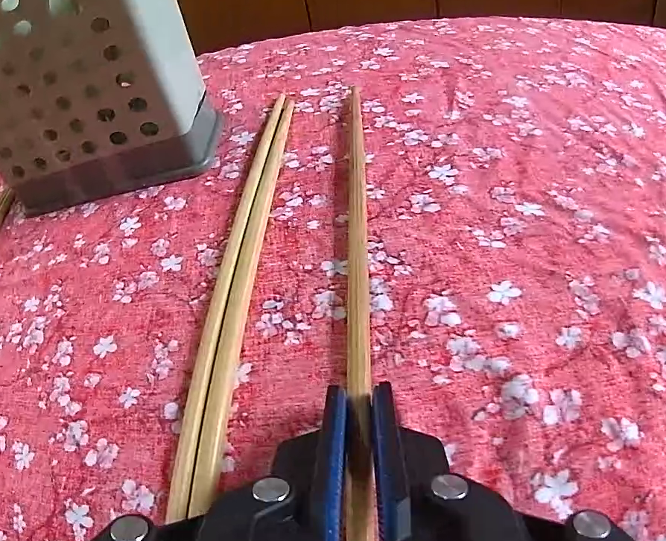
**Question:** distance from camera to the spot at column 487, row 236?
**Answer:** 16.3 centimeters

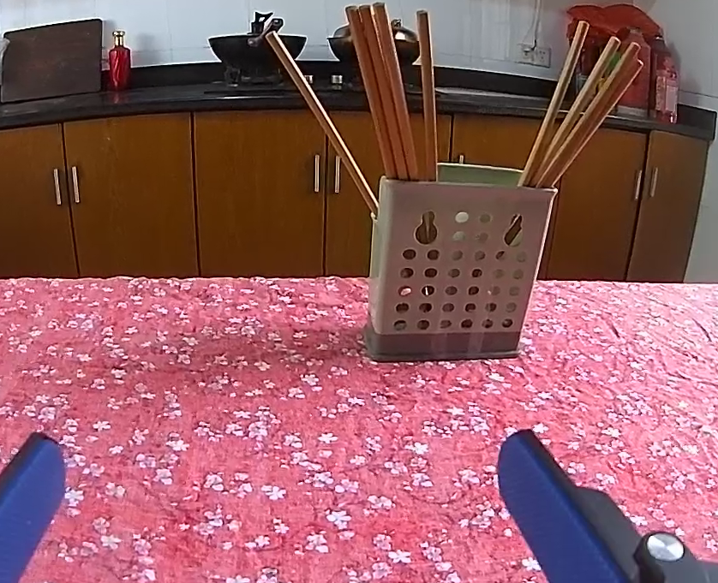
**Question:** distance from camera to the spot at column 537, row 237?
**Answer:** 38.5 centimeters

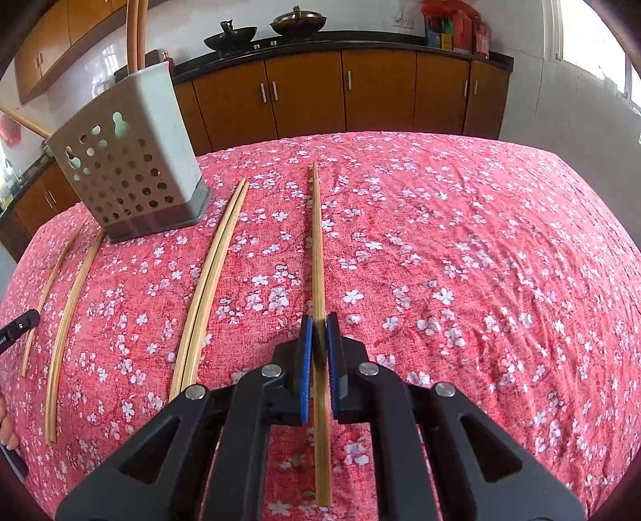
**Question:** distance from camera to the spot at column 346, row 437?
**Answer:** 9.2 centimeters

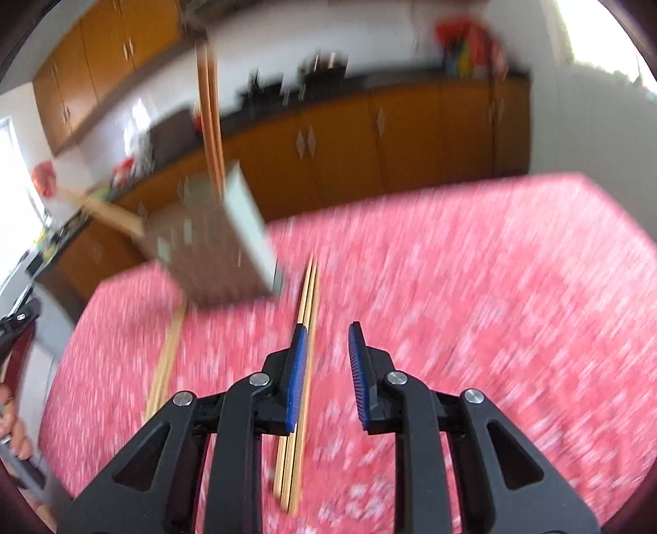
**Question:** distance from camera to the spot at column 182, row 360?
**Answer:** 25.2 centimeters

